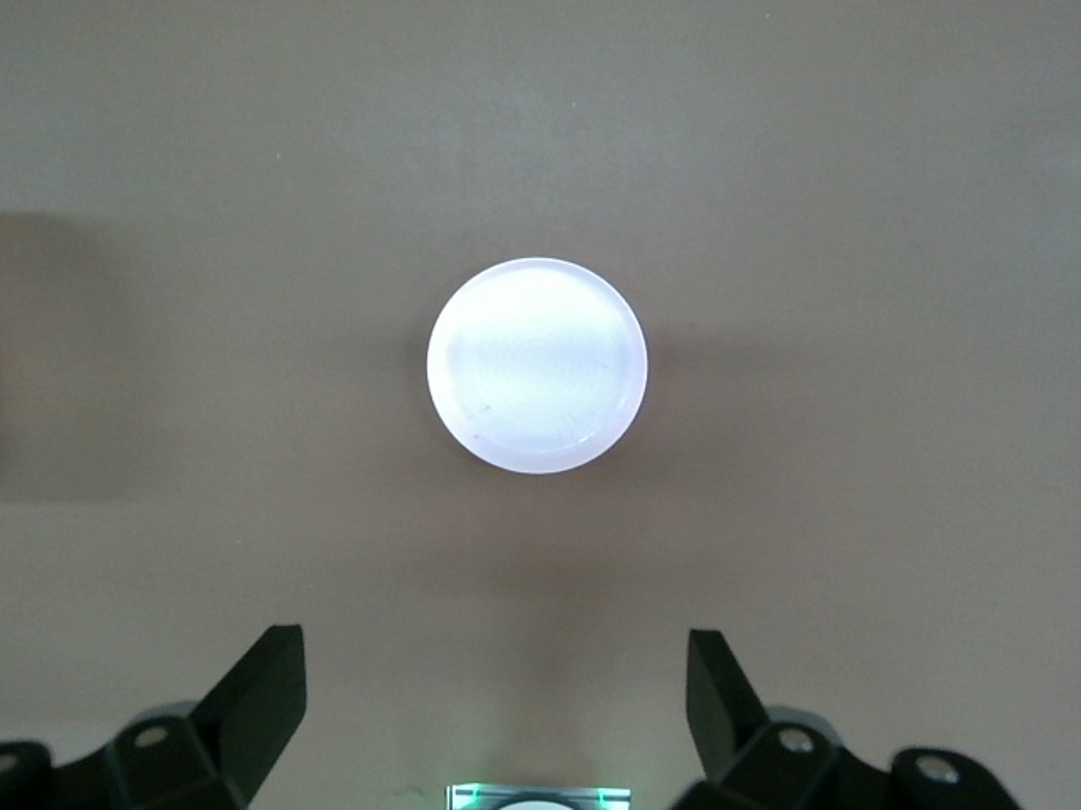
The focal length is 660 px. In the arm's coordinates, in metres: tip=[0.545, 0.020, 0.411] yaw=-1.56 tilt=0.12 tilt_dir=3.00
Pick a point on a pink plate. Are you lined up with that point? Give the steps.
Pink plate: at (536, 367)
Spot straight below the gripper: (535, 366)
Gap right in the image ~ 0.000 m
Gap up in the image ~ -0.001 m
Image right, in the arm's axes = (cos(yaw), sin(yaw)) = (cos(-1.56), sin(-1.56)) = (0.011, -1.000)
Image up, in the arm's axes = (-sin(yaw), cos(yaw)) = (1.000, 0.011)
Move = gap right * image right + gap up * image up = 0.000 * (0.011, -1.000) + (-0.001) * (1.000, 0.011) = (-0.001, 0.000) m
Goal = tip + move = (0.545, 0.020) + (-0.001, 0.000) = (0.544, 0.020) m
Distance to move = sqrt((-0.001)**2 + 0.000**2) = 0.001 m
Lined up (within 0.02 m)? 0.001 < 0.02, so yes
